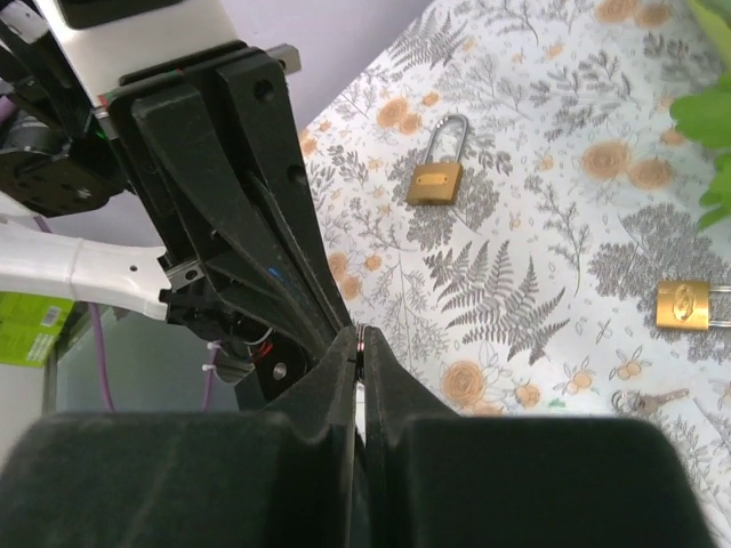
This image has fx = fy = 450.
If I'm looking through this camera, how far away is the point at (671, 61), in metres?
0.401
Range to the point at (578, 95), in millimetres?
440
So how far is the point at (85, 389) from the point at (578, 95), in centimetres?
85.7
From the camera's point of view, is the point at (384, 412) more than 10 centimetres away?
no
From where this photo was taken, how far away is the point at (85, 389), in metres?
0.770
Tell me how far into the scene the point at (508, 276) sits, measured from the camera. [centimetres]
41.1
